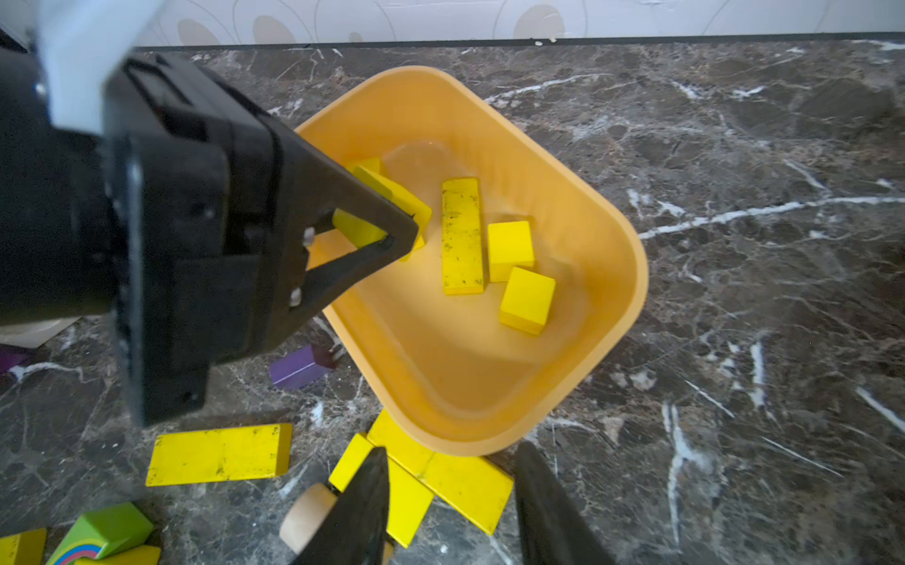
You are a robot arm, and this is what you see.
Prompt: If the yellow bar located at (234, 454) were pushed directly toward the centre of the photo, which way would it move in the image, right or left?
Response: right

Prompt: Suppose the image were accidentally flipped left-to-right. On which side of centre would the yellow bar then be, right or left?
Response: right

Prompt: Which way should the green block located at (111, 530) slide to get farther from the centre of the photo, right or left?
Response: left

